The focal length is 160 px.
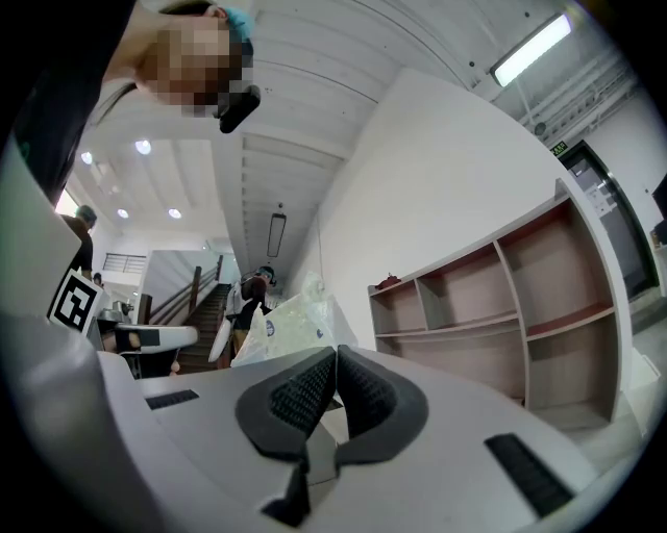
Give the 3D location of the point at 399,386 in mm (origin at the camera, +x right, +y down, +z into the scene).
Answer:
(28, 52, 56)

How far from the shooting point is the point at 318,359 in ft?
0.285

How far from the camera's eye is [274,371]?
0.067 metres

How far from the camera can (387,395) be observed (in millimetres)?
59

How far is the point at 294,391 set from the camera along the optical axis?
6.3cm

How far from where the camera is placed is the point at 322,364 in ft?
0.292

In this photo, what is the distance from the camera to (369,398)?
0.235 ft

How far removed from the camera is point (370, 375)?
0.072 metres

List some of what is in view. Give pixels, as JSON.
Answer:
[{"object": "pack", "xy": [283, 323]}]

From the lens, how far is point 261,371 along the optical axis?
0.214ft
